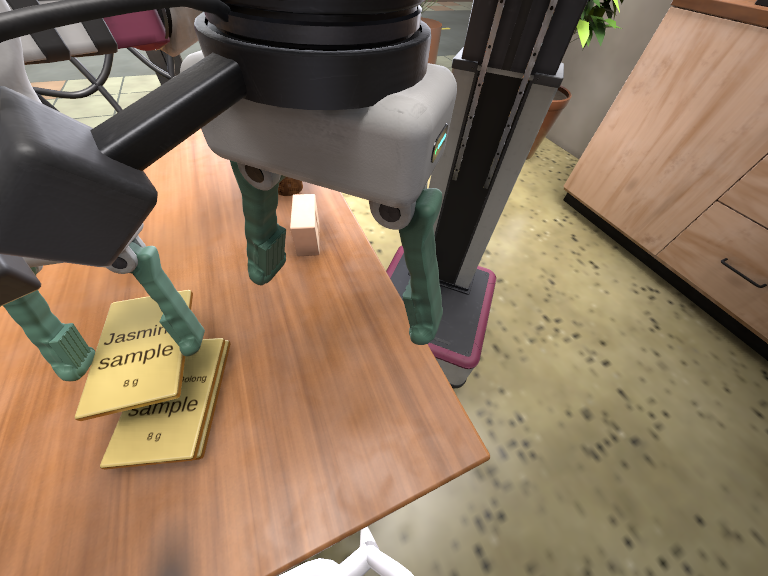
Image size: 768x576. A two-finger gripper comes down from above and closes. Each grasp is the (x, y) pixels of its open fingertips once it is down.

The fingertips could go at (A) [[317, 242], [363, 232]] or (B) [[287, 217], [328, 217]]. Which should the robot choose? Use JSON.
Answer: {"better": "B", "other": "finger_hits_object"}

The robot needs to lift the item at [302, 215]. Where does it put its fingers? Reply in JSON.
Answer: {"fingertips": [[287, 229], [325, 228]]}

